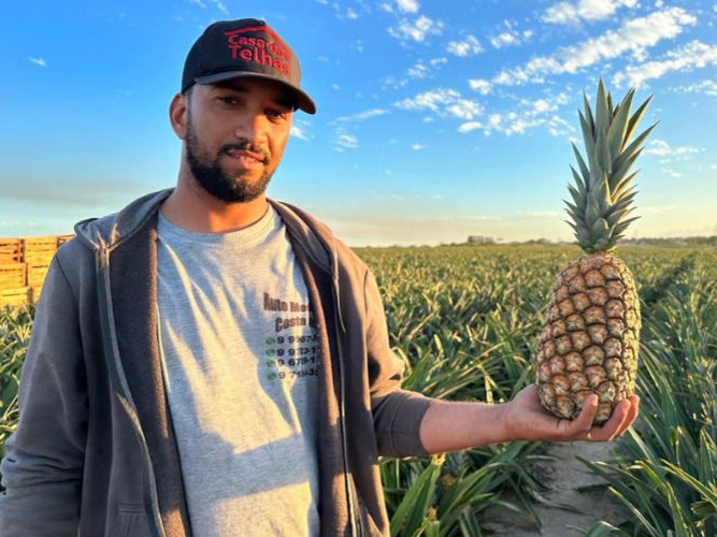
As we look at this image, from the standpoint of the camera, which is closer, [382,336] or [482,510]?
[382,336]

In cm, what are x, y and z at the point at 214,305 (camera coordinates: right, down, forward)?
(-45, 12, 156)

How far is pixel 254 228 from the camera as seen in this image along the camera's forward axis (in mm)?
1687

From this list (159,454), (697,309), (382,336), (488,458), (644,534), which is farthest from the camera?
(697,309)

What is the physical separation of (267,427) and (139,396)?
39 cm

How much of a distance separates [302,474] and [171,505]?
395 millimetres

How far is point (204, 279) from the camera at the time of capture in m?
1.58

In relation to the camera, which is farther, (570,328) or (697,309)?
(697,309)

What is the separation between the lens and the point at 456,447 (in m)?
1.67

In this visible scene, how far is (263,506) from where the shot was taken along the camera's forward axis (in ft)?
4.87

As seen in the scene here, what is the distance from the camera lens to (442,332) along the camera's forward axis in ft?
20.7

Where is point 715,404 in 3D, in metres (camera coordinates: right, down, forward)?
(2.35, 0.90, 3.25)

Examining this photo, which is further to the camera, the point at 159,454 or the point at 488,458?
the point at 488,458

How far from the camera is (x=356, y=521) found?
1.66 meters

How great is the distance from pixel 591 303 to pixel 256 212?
1.20m

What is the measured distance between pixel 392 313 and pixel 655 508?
12.7 feet

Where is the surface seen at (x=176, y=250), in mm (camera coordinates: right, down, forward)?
(-589, -57, 1605)

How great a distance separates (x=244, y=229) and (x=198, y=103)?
1.40ft

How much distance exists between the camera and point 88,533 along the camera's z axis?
4.83 ft

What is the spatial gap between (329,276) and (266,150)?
49cm

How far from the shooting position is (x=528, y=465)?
420 cm

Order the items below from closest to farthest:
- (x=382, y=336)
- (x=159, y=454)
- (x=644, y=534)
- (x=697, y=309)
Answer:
1. (x=159, y=454)
2. (x=382, y=336)
3. (x=644, y=534)
4. (x=697, y=309)

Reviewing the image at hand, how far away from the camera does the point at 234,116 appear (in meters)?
1.59
